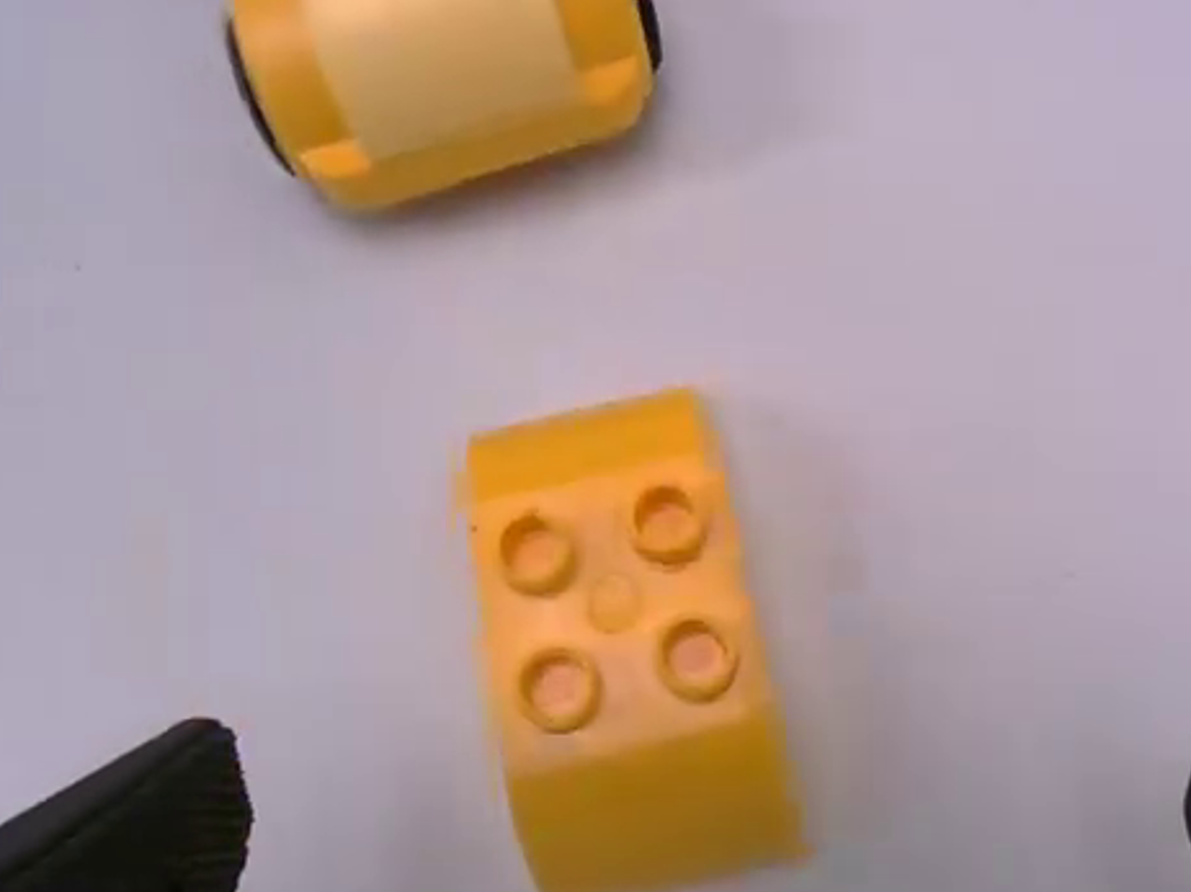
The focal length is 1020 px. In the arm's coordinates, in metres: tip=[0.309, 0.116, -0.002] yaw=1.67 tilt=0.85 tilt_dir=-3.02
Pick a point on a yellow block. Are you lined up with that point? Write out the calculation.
Yellow block: pixel (632, 699)
Going straight down, the gripper lands at: (721, 780)
Gap right in the picture ≈ -0.009 m
Gap up in the picture ≈ 0.009 m
Picture right, in the arm's axes = (cos(yaw), sin(yaw)) = (cos(1.67), sin(1.67)) = (-0.099, 0.995)
Picture up, in the arm's axes = (-sin(yaw), cos(yaw)) = (-0.995, -0.099)
Move = gap right × picture right + gap up × picture up = -0.009 × (-0.099, 0.995) + 0.009 × (-0.995, -0.099) = (-0.008, -0.010) m
New position = tip + move = (0.309, 0.116) + (-0.008, -0.010) = (0.301, 0.106) m
Length of the move = √((-0.008)² + (-0.010)²) = 0.013 m
Lined up (within 0.02 m)? 0.013 < 0.02, so yes
